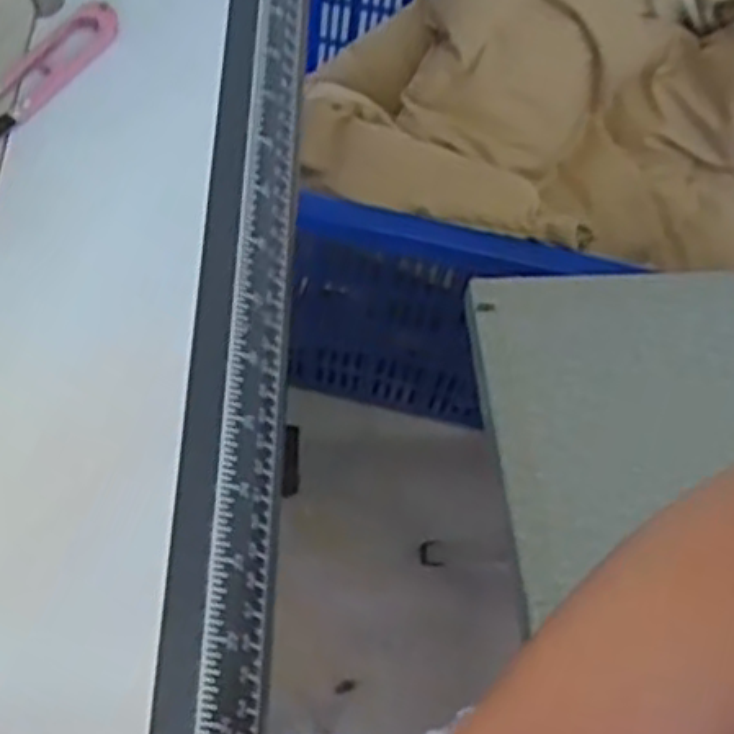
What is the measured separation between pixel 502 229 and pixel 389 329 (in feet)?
0.705

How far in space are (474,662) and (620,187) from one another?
1.594 ft

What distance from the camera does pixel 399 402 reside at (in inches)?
44.40

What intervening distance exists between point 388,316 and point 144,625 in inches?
26.93

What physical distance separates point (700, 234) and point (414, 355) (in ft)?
0.955

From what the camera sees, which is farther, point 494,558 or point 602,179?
point 494,558

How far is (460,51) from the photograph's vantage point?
84.2 cm

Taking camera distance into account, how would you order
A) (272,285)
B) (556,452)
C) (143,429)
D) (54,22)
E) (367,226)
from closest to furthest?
(143,429)
(272,285)
(54,22)
(556,452)
(367,226)

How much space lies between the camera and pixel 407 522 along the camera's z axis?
1.084 meters

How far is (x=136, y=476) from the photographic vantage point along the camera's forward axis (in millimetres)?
335

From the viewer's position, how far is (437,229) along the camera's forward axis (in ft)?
2.658

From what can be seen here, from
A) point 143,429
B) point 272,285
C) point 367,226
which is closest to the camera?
point 143,429

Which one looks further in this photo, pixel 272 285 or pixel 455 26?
pixel 455 26

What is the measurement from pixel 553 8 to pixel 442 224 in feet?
0.658

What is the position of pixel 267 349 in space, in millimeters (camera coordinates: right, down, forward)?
(-37, -7, 376)

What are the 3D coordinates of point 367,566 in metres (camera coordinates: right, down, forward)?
(0.000, 0.208, 1.056)

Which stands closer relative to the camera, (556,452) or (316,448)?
(556,452)

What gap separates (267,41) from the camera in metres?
0.445

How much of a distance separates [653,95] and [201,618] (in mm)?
702

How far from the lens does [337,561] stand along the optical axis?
1.045 meters

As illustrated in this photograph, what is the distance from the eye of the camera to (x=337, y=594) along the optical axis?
1029 mm

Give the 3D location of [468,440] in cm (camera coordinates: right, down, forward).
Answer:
(11.1, 8.1, 112.2)

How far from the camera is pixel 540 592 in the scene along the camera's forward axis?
2.011ft
